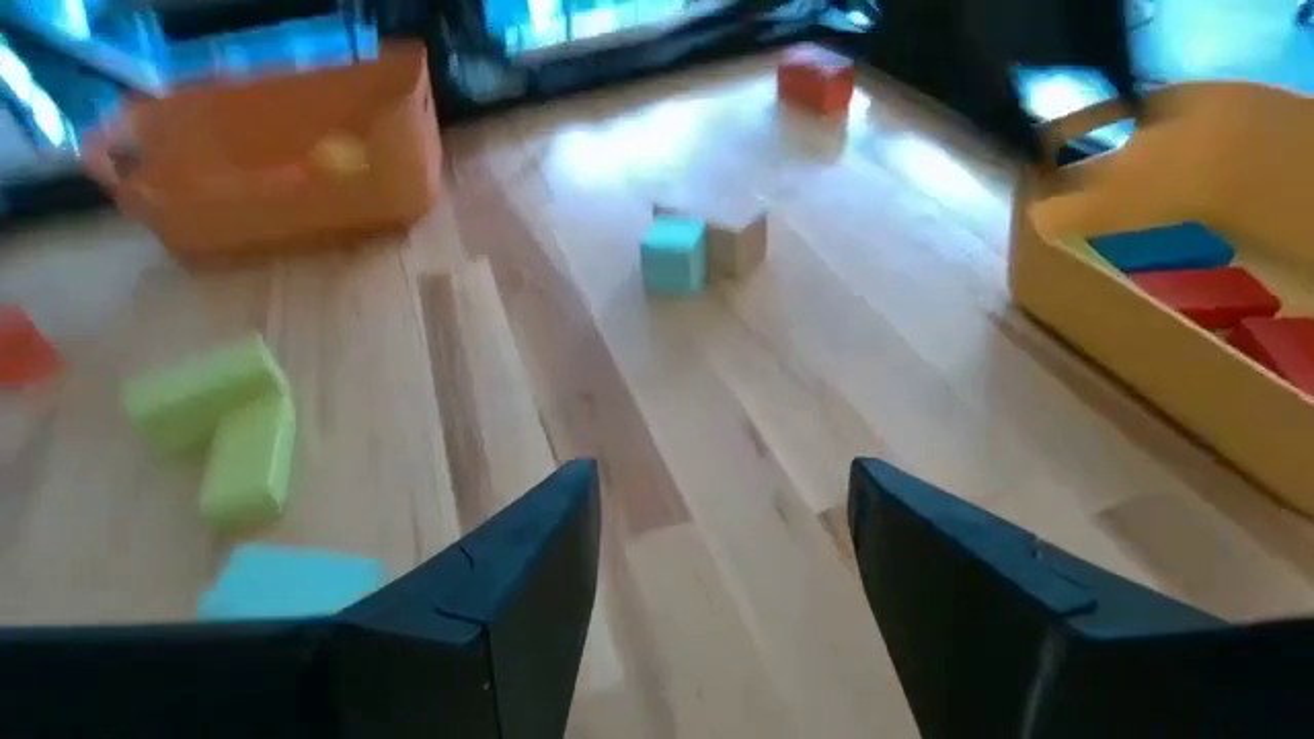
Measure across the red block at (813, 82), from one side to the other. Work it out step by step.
Physical size ≈ 4.8 cm
Opposite edges: (804, 108), (826, 50)
Size in the image = √((826 - 804)² + (108 - 50)²) = 62 px
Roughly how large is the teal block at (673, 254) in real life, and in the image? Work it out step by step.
Physical size ≈ 4.4 cm
Opposite edges: (673, 214), (673, 294)
Size in the image = 294 - 214 = 80 px
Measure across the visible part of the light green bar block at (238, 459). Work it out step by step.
Physical size ≈ 3.4 cm
Opposite edges: (209, 454), (290, 468)
Size in the image = √((290 - 209)² + (468 - 454)²) = 82 px
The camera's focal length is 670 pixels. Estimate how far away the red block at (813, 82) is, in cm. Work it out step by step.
Depth = focal length × physical size / size in the image = 670 × 4.8 / 62 = 51.9 cm
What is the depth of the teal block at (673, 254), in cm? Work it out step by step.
Depth = focal length × physical size / size in the image = 670 × 4.4 / 80 = 36.9 cm
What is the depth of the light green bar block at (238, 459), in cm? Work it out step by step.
Depth = focal length × physical size / size in the image = 670 × 3.4 / 82 = 27.8 cm
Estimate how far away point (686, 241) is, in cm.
35.1
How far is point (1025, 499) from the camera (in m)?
0.26
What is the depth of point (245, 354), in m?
0.32
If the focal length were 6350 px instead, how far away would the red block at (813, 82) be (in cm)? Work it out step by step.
Depth = focal length × physical size / size in the image = 6350 × 4.8 / 62 = 491.6 cm
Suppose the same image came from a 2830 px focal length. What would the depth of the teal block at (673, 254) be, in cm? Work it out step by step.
Depth = focal length × physical size / size in the image = 2830 × 4.4 / 80 = 155.7 cm
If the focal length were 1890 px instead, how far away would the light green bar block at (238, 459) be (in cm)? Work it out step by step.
Depth = focal length × physical size / size in the image = 1890 × 3.4 / 82 = 78.4 cm
